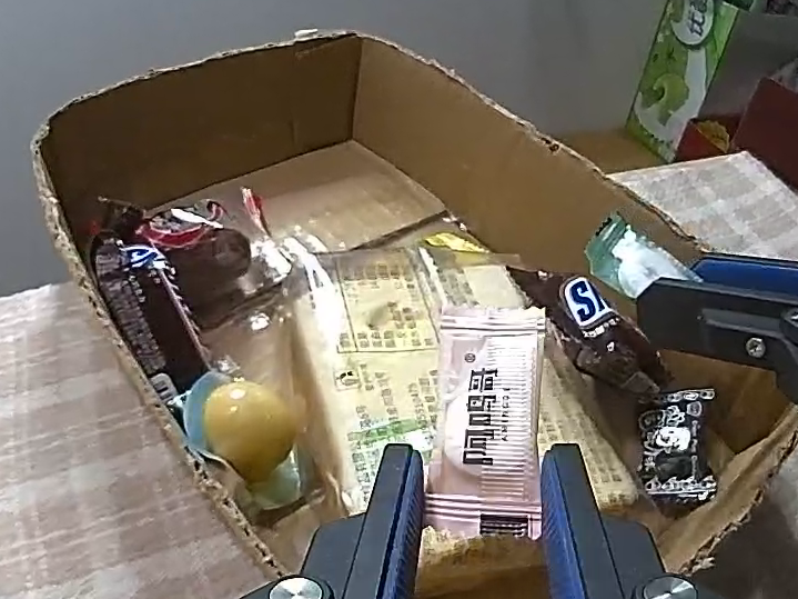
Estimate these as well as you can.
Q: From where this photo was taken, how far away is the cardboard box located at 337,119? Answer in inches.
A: 12.8 inches
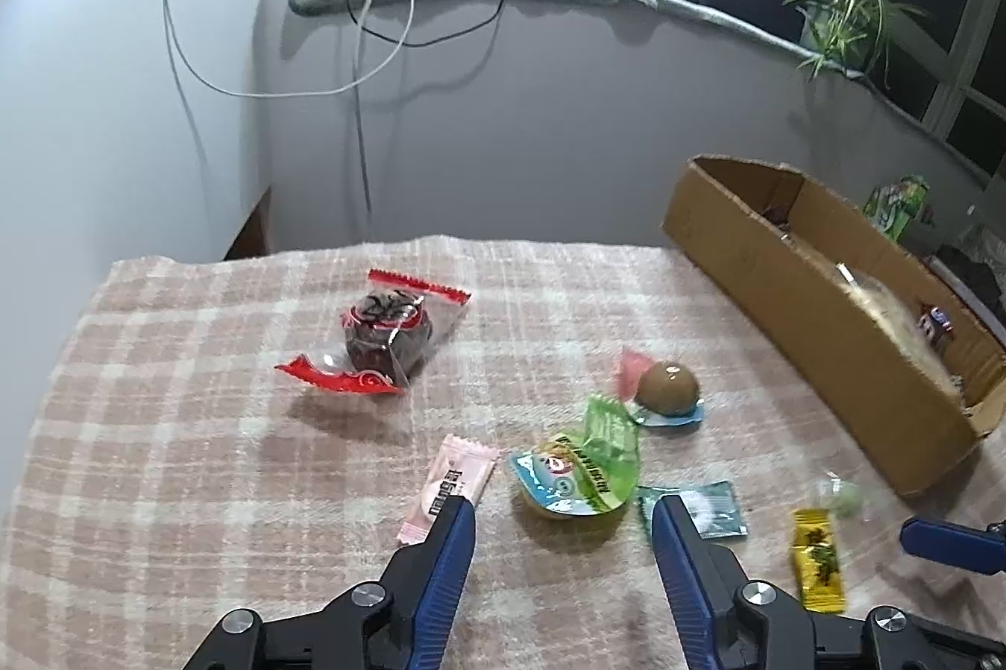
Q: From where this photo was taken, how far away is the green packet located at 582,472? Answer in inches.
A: 6.0 inches
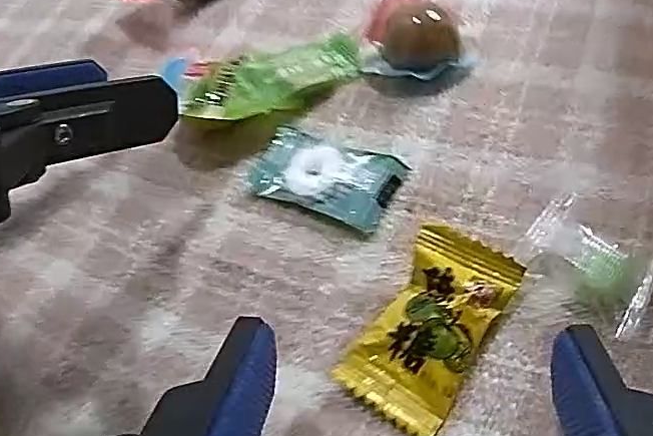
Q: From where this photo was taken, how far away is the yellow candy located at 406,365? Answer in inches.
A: 5.3 inches
